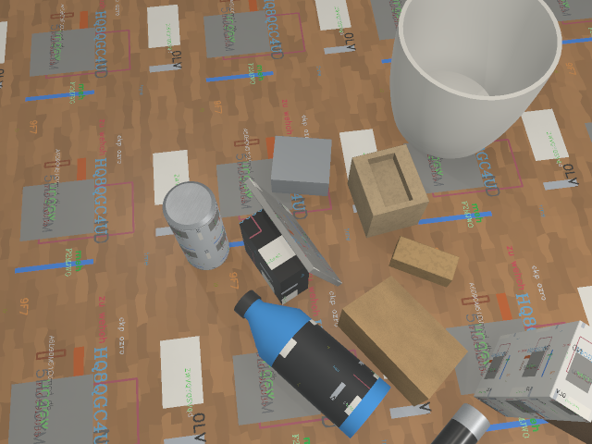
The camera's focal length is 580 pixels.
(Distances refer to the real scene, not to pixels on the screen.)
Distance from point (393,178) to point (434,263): 107 millimetres
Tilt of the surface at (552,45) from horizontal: 89 deg
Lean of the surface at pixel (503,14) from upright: 2 deg
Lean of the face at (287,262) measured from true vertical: 90 deg
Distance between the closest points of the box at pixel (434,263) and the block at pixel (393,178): 17 millimetres
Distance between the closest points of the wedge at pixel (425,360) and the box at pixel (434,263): 10 millimetres
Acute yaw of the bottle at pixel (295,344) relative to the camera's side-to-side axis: 41 deg
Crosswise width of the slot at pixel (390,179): 33 millimetres
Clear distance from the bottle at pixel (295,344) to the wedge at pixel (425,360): 11 millimetres
